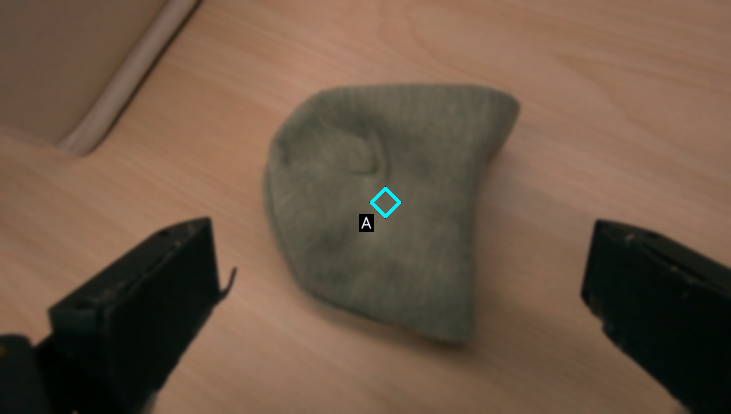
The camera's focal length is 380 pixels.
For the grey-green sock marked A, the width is 75 millimetres.
